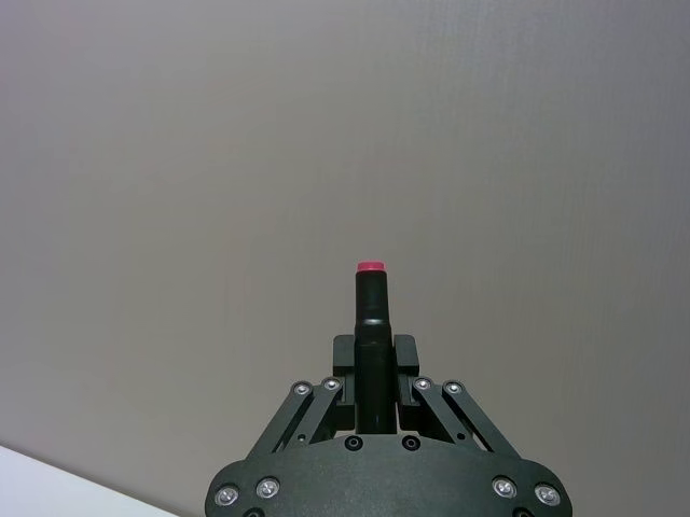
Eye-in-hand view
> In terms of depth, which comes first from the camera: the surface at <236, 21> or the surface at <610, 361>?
The surface at <610, 361>
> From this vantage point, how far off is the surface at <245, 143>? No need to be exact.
30 centimetres
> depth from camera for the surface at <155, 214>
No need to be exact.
33 centimetres
